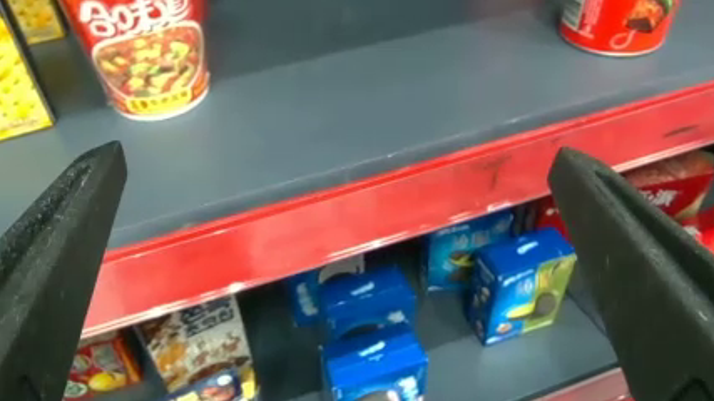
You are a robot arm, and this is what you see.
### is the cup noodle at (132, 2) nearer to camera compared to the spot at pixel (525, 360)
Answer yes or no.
Yes.

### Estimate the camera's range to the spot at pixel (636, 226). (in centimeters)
The camera is 10 cm from the spot at pixel (636, 226).

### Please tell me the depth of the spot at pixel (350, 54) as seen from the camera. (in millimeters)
The camera is 399 mm from the spot at pixel (350, 54).

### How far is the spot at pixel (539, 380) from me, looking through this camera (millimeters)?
Maybe 660 mm.

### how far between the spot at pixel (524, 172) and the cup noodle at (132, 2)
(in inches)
That's roughly 10 in.

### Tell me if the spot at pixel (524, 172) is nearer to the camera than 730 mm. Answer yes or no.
Yes.

